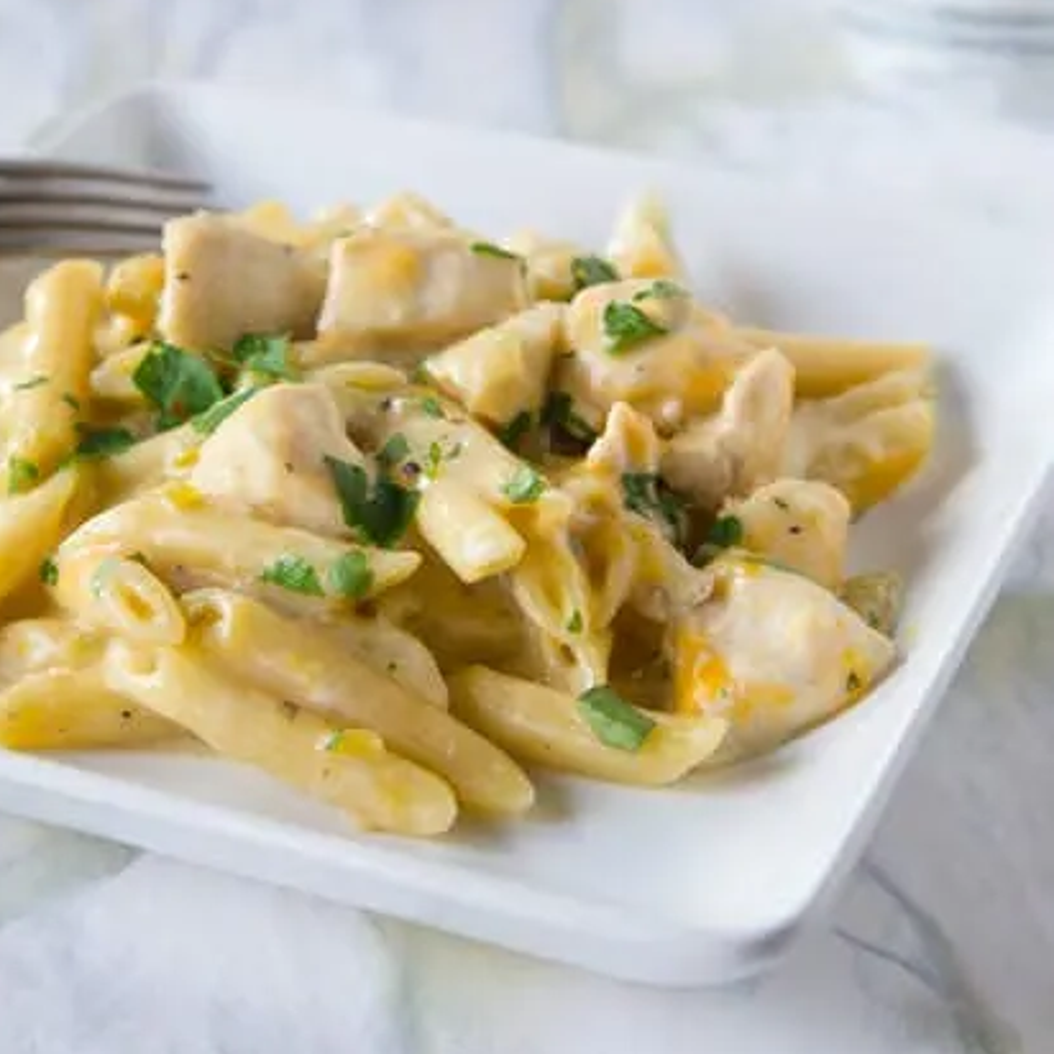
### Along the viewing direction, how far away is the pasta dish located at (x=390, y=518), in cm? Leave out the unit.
74.2

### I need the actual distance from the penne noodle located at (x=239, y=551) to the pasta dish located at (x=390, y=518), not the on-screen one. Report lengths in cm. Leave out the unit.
2.6

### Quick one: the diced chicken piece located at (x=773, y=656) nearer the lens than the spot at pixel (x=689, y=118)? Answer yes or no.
yes

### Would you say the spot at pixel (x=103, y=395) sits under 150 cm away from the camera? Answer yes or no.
yes

